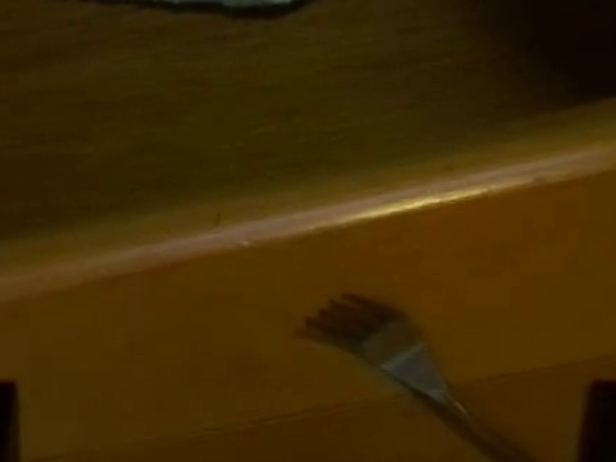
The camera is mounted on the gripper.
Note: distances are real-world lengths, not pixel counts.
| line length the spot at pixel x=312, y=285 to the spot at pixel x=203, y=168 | 10.4 inches. |
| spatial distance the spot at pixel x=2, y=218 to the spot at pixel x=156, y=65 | 5.4 inches. |
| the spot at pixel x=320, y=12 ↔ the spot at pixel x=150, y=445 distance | 10.8 inches. |
